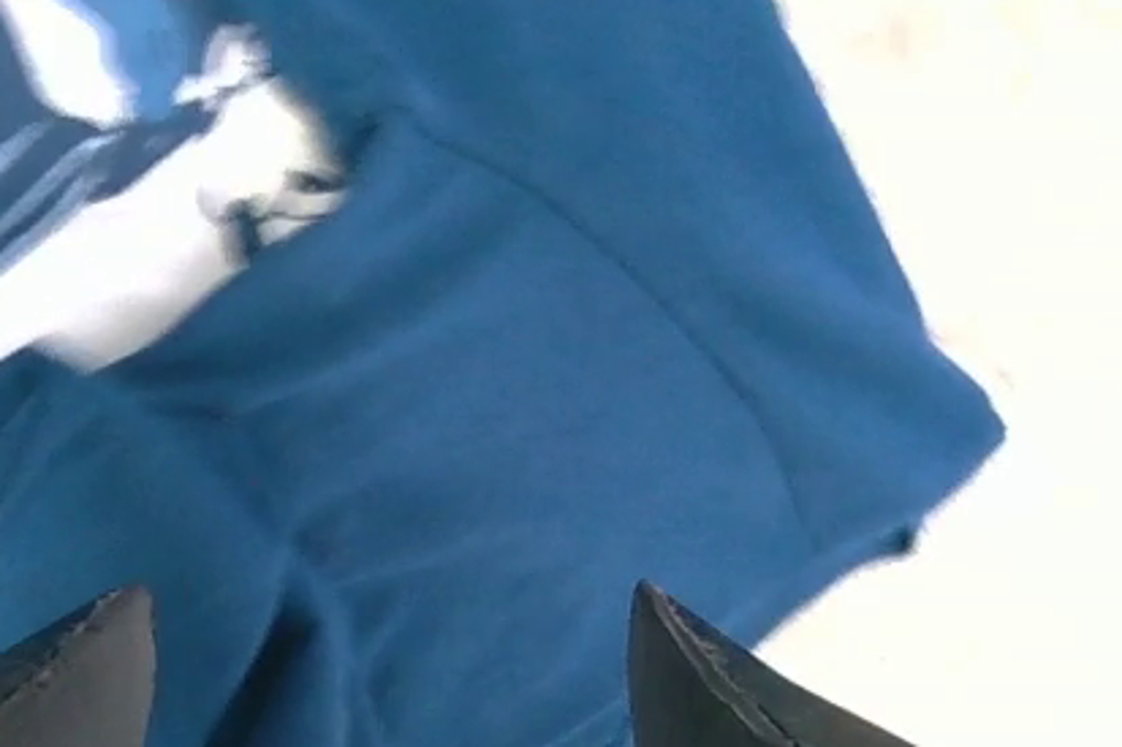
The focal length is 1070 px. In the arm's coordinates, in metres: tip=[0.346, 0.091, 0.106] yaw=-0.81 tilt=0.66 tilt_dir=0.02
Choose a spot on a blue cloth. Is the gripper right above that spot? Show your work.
Blue cloth: pixel (599, 343)
Spot straight below the gripper: (223, 441)
Offset right in the image: about 0.095 m
Offset up in the image: about 0.006 m
Image right, in the arm's axes = (cos(yaw), sin(yaw)) = (cos(-0.81), sin(-0.81)) = (0.689, -0.724)
Image up, in the arm's axes = (-sin(yaw), cos(yaw)) = (0.724, 0.689)
Move = offset right * image right + offset up * image up = 0.095 * (0.689, -0.724) + 0.006 * (0.724, 0.689) = (0.070, -0.065) m
New position = tip + move = (0.346, 0.091) + (0.070, -0.065) = (0.416, 0.026) m
Distance to move = sqrt(0.070^2 + (-0.065)^2) = 0.096 m
Lined up (within 0.02 m)? 0.096 >= 0.02, so no
